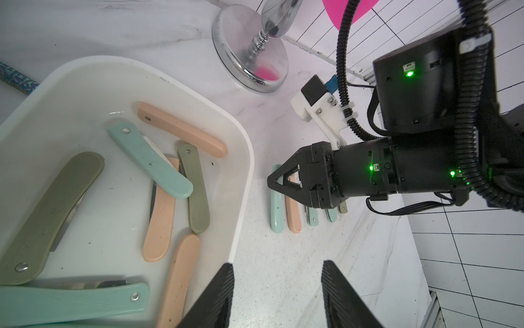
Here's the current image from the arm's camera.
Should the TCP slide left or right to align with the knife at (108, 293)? left
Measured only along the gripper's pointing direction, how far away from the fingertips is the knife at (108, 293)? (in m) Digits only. 0.027
